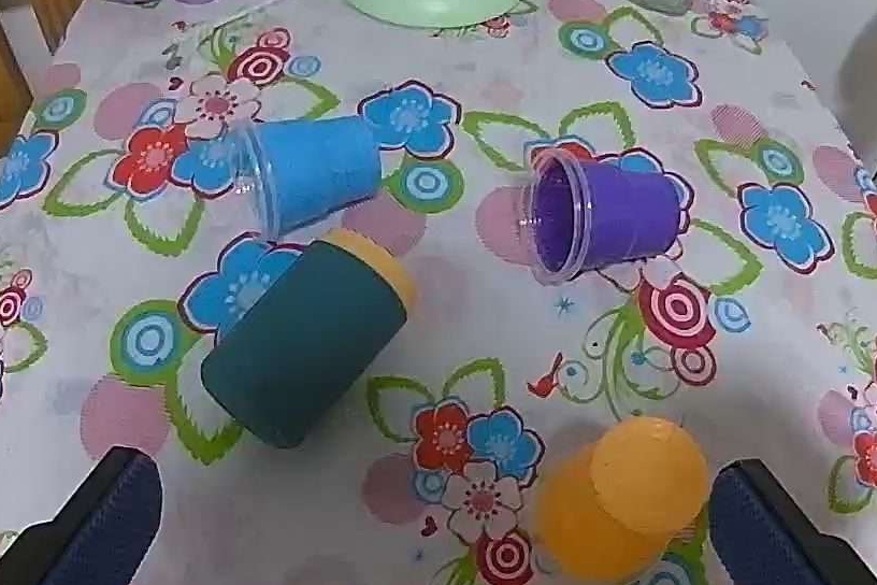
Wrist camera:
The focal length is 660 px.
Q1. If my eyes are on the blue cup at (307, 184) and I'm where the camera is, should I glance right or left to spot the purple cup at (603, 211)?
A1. Right.

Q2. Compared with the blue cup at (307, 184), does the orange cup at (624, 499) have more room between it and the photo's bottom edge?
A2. No.

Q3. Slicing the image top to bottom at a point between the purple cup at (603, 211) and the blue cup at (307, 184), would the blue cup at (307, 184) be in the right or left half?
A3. Left.

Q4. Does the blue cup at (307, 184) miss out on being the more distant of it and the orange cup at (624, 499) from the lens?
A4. No.

